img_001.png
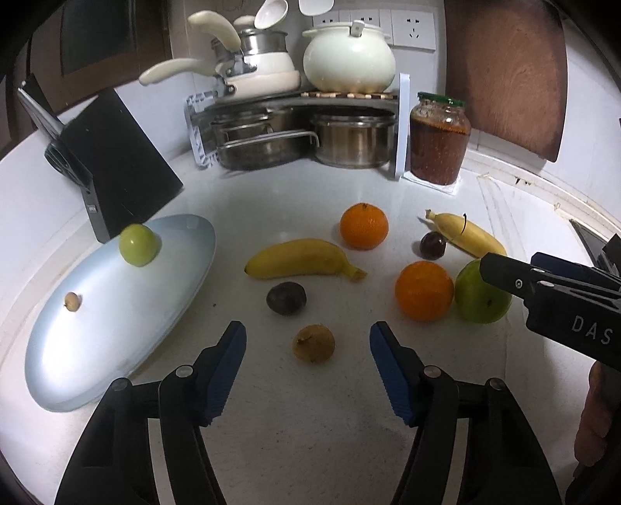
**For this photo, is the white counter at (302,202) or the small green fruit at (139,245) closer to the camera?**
the small green fruit

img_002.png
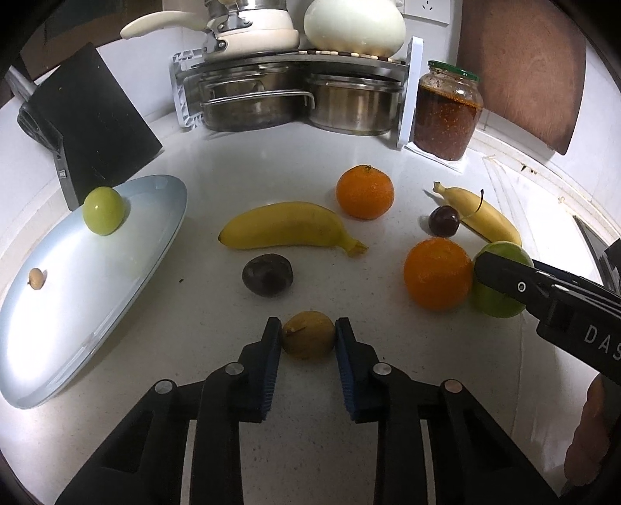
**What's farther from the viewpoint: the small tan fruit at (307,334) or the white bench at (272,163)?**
the white bench

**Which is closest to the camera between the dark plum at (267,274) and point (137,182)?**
the dark plum at (267,274)

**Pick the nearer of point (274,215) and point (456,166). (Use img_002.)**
point (274,215)

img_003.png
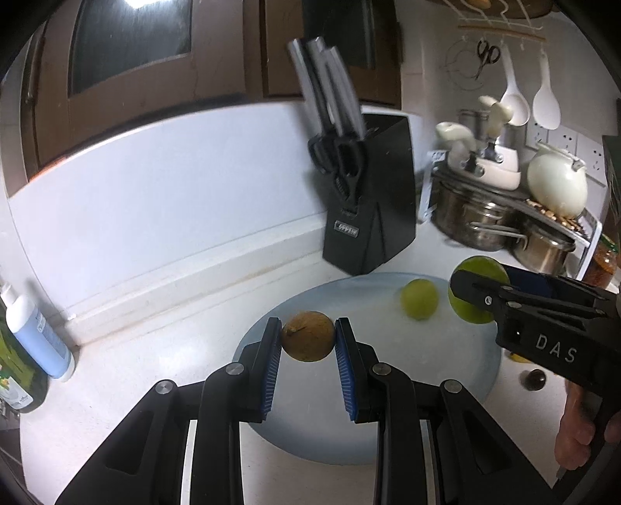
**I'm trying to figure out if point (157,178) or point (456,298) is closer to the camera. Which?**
point (456,298)

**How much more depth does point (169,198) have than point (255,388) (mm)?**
~185mm

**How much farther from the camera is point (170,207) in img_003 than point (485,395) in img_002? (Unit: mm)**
162mm

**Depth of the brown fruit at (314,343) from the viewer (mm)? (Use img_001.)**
~142mm

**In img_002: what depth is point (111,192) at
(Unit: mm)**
~167mm

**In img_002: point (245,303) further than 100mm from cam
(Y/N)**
Y

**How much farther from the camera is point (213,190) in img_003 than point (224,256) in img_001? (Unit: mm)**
42mm

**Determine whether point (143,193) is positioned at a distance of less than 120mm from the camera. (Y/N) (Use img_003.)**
N

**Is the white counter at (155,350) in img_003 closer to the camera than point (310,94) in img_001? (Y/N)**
Y

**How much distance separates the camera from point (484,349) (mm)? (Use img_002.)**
~117mm

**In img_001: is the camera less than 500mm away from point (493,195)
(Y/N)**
Y

